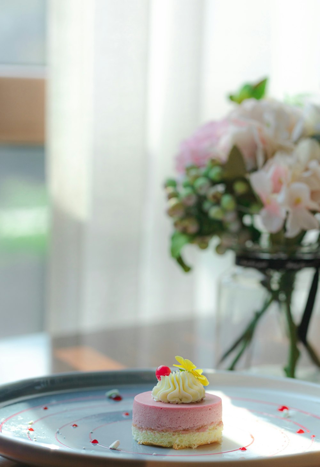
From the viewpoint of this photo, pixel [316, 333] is 94.4 centimetres away.
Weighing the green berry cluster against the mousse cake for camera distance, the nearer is the mousse cake.
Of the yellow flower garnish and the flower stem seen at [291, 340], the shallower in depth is the yellow flower garnish.
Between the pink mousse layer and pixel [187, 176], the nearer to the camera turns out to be the pink mousse layer.
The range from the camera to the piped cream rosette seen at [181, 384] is 66.6 centimetres.
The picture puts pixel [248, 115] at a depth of 87.0 centimetres.
